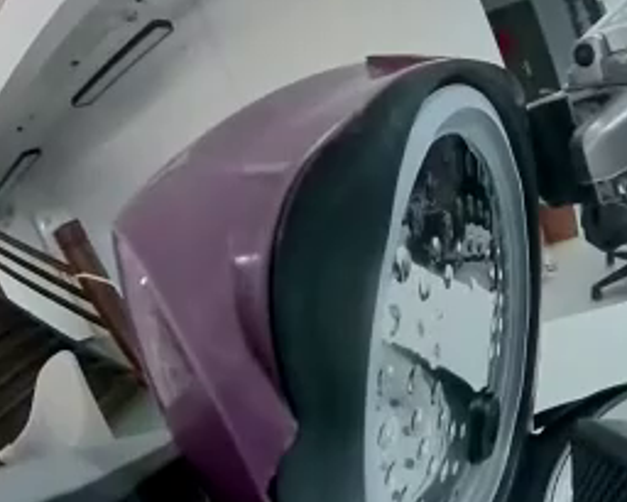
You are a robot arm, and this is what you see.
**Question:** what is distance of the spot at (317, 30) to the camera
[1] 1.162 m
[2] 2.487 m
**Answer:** 2

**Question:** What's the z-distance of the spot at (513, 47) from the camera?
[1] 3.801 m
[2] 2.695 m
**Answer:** 1

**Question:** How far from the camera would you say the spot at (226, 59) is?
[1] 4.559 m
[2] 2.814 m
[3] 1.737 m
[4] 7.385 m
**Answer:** 2

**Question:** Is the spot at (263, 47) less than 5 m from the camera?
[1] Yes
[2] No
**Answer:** 1

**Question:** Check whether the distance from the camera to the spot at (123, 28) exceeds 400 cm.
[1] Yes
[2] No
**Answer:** 2

